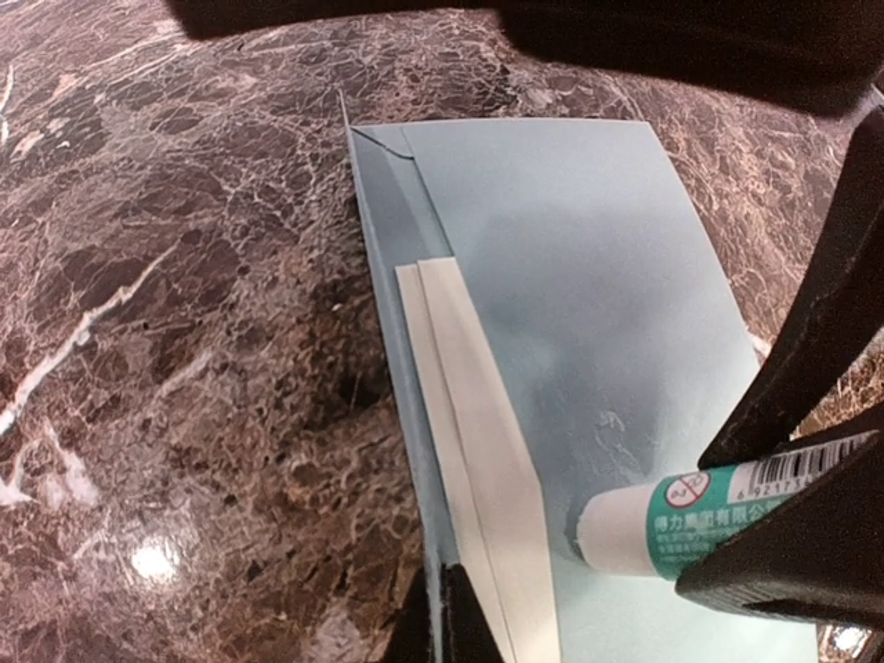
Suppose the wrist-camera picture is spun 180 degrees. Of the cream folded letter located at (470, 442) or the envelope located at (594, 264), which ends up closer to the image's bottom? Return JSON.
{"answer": "the envelope"}
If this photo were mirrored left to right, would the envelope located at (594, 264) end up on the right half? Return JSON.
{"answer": "no"}
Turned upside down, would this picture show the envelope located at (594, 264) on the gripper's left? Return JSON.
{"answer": "yes"}
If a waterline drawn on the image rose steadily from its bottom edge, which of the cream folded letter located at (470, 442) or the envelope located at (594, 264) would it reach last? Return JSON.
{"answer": "the envelope"}
